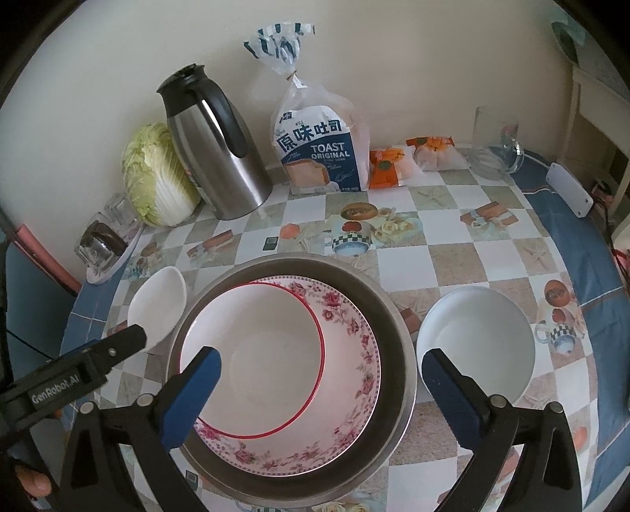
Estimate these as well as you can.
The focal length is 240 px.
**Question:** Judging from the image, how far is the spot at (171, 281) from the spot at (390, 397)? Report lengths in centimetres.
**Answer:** approximately 29.6 cm

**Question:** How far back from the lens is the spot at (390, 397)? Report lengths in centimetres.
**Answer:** approximately 15.6 cm

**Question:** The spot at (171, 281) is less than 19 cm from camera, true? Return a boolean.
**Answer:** false

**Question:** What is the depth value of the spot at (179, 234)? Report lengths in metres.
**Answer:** approximately 0.424 m

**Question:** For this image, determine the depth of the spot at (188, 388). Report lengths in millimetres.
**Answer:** approximately 75 mm

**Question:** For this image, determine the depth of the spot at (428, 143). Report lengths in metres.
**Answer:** approximately 0.344 m

